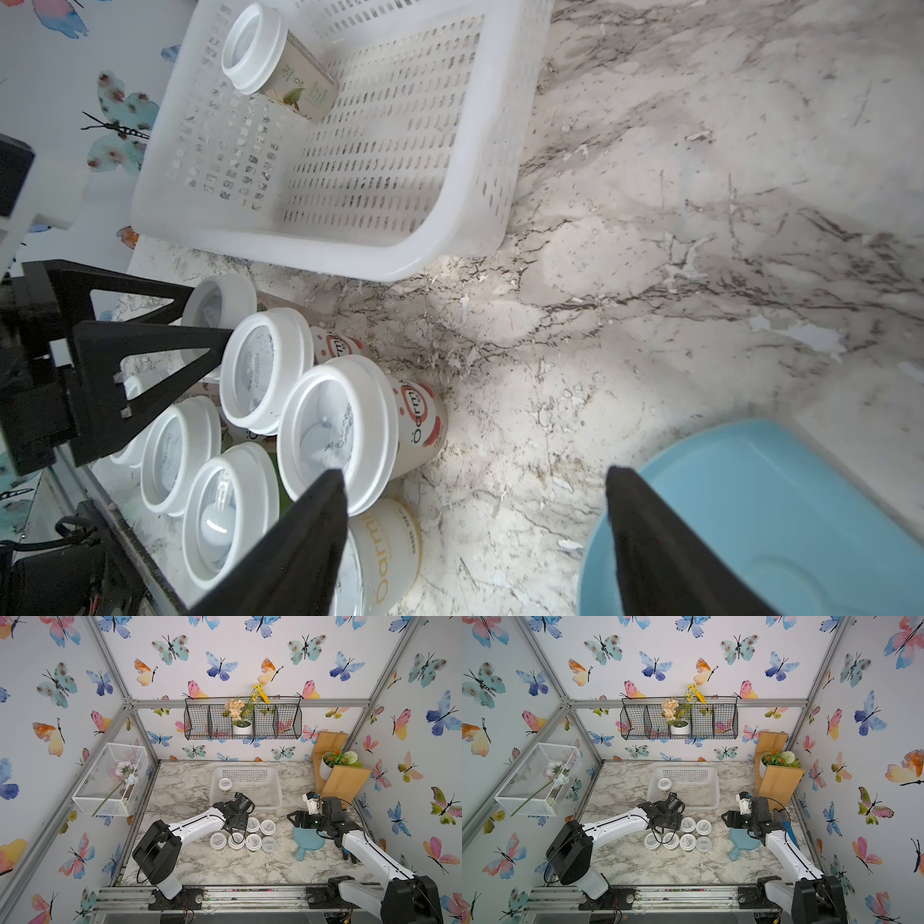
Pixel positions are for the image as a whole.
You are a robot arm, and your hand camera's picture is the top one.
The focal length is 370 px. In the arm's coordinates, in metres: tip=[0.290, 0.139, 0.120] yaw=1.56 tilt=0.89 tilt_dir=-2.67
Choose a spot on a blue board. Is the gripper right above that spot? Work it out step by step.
Blue board: pixel (765, 499)
Spot straight below the gripper: (582, 450)
Gap right in the image ≈ 0.073 m
Gap up in the image ≈ -0.013 m
Image right, in the arm's axes = (cos(yaw), sin(yaw)) = (cos(1.56), sin(1.56)) = (0.011, 1.000)
Image up, in the arm's axes = (-sin(yaw), cos(yaw)) = (-1.000, 0.011)
Move = gap right · image right + gap up · image up = 0.073 · (0.011, 1.000) + (-0.013) · (-1.000, 0.011) = (0.014, 0.073) m
Goal = tip + move = (0.290, 0.139) + (0.014, 0.073) = (0.304, 0.212) m
Length of the move = √(0.014² + 0.073²) = 0.074 m
Lined up (within 0.02 m)? 0.074 ≥ 0.02, so no
